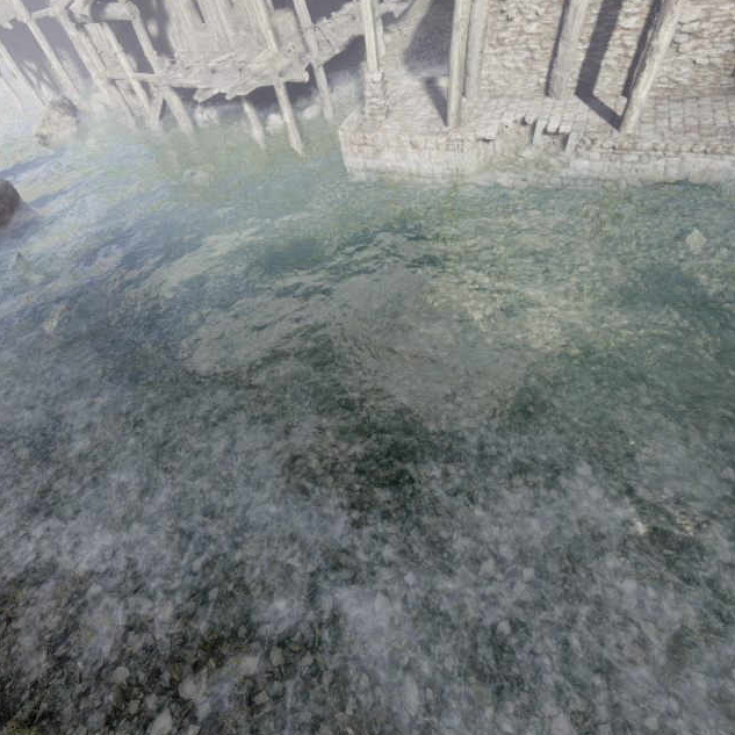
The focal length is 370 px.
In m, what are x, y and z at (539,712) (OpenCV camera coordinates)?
(2.16, 4.33, 4.68)

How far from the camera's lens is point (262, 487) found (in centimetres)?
715

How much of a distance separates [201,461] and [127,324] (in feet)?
19.0

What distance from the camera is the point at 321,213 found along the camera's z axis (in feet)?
41.6

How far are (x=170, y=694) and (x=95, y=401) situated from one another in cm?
680

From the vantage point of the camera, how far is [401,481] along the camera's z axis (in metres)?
6.82

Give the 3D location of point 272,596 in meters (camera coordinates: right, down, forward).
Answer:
(-1.51, 3.63, 5.91)

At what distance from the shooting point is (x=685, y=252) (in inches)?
349

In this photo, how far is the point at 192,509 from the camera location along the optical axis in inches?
279

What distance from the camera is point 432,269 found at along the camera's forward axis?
10.1 metres

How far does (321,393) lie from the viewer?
8320 millimetres

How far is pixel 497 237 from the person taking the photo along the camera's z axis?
10.4 m

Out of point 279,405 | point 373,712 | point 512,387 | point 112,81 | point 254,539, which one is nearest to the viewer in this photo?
point 373,712

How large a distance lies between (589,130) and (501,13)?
170 inches

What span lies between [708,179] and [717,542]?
9212mm

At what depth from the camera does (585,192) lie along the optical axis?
10.6m

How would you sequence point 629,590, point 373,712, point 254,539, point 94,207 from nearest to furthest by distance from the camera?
point 373,712, point 629,590, point 254,539, point 94,207

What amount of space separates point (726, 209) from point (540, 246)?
4.50m

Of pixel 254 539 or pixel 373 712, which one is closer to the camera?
pixel 373 712

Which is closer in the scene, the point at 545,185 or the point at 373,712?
the point at 373,712

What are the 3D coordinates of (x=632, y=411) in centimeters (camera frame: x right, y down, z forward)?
(493, 82, 693)

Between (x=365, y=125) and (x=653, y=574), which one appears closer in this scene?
(x=653, y=574)

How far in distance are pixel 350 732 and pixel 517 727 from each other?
209 centimetres
